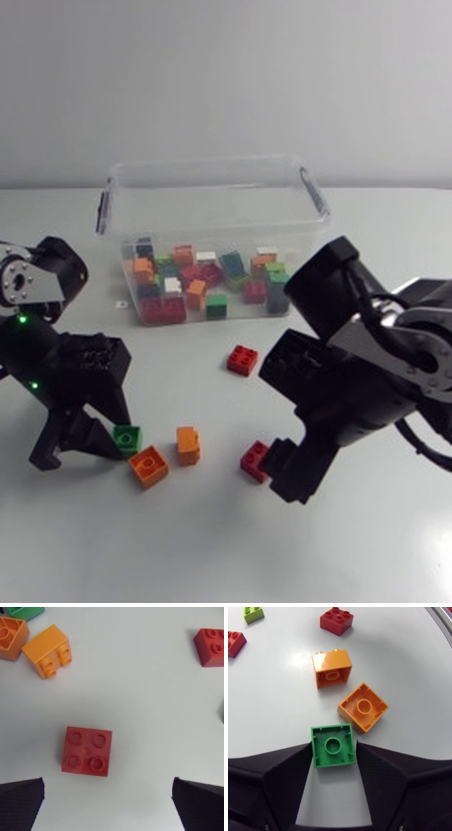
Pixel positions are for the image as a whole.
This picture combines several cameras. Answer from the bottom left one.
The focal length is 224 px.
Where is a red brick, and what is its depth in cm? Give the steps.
Position in the image: (88, 750)
Opposite edges: (63, 748), (109, 754)
Size in pixels = sqrt((109 - 63)^2 + (754 - 748)^2) = 46 px
Physical size ≈ 3.2 cm
Depth = focal length * physical size / size in pixels = 224 * 3.2 / 46 = 15.6 cm
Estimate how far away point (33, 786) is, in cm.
9.4
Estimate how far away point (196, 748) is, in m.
0.173
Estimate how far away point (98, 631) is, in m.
0.189
